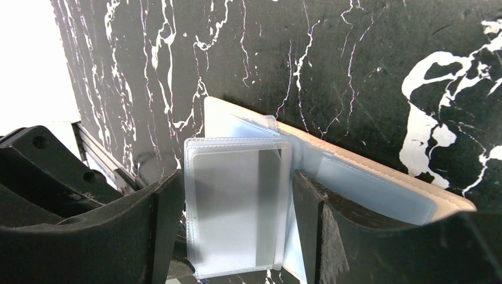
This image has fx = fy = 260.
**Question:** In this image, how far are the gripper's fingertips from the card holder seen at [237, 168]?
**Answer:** 1.1 centimetres

